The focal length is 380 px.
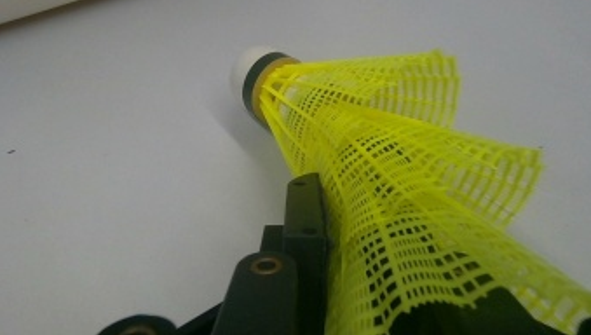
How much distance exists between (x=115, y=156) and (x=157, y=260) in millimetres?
48

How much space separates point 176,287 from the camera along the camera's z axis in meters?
0.12

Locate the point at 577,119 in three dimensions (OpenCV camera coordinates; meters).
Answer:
(0.124, -0.021, 0.161)

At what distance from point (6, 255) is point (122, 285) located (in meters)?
0.04

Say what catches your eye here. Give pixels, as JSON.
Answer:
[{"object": "shuttlecock", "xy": [394, 147]}]

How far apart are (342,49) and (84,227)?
134 millimetres

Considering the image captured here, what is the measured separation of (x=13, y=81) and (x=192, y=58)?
0.08 m

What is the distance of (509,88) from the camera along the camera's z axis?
172mm

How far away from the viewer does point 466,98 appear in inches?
6.59

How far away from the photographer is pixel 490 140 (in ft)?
0.47

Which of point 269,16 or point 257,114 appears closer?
point 257,114

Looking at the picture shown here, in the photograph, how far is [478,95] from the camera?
16.9 cm

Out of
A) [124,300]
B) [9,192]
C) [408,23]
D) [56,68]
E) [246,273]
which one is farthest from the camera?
[408,23]

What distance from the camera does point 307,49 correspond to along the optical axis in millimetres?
185

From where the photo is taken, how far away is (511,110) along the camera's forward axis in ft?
0.54

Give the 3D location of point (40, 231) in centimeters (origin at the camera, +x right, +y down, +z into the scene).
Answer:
(-8.6, 2.2, 13.0)

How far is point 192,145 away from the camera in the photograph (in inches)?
5.94

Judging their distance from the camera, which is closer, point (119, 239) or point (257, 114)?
point (119, 239)
